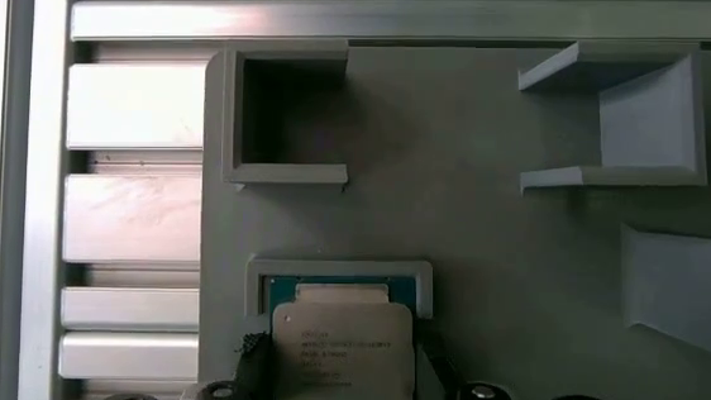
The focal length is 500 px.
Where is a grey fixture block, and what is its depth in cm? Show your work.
Location: (644, 84)
Endpoints: (610, 42), (613, 185)
Size in pixels = √((613 - 610)² + (185 - 42)²) = 143 px
True size ≈ 3.8 cm
Depth = focal length · true size / size in pixels = 500 · 3.8 / 143 = 13.3 cm
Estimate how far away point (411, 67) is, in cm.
17.2
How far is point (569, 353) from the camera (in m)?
0.165
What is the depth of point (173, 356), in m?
0.174
